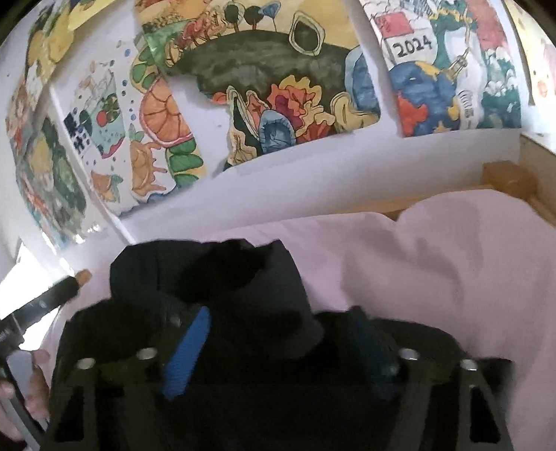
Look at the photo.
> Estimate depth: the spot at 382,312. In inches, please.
6.5
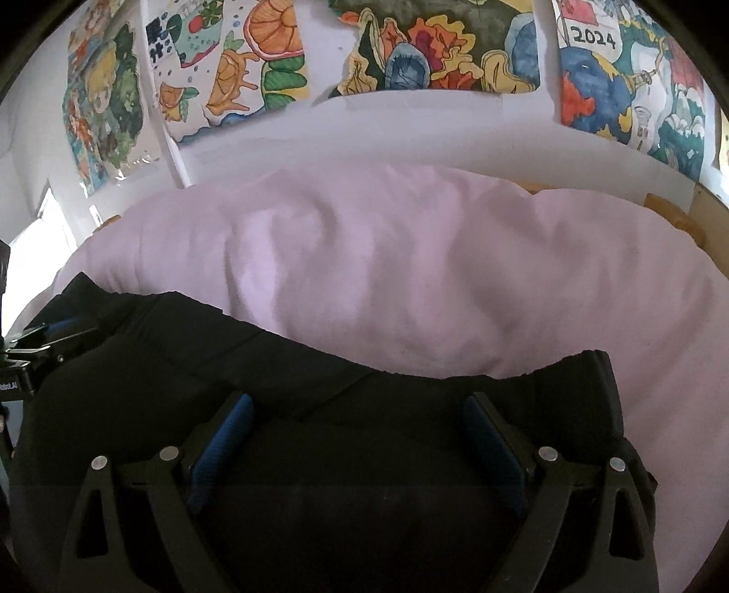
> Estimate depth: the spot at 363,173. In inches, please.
9.4
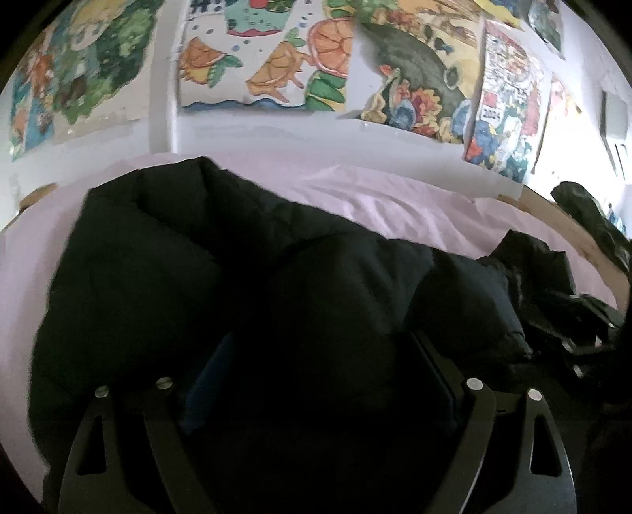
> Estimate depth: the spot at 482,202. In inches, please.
13.7
